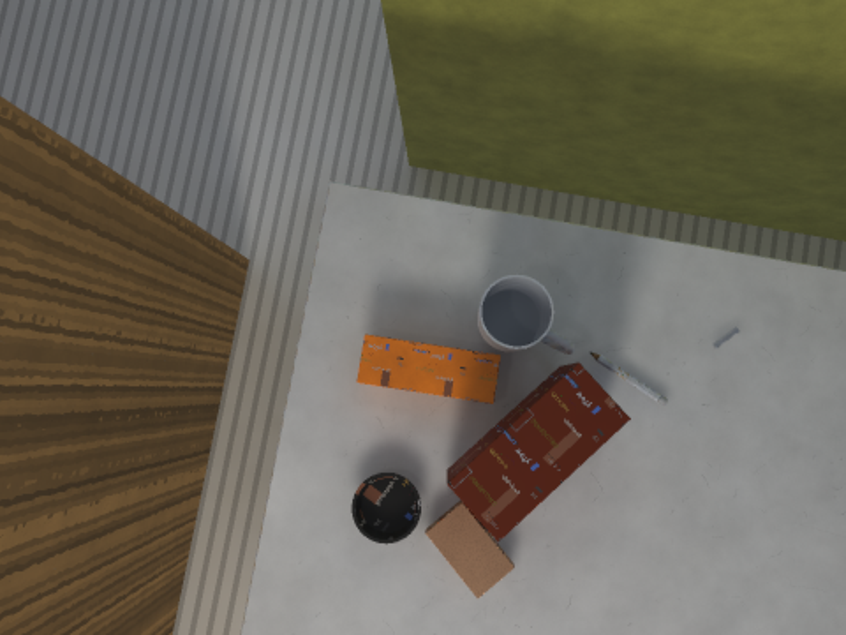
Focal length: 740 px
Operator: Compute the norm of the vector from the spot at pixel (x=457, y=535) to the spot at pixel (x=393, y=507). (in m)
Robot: 0.079m.
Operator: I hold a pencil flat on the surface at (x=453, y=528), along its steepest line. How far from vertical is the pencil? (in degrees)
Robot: 90 degrees.
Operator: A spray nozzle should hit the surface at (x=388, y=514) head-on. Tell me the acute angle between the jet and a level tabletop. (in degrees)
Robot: 90 degrees.
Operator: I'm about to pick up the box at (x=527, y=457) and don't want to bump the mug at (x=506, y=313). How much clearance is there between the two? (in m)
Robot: 0.012m.
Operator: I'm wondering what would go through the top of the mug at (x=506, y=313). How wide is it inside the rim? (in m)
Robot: 0.072m.
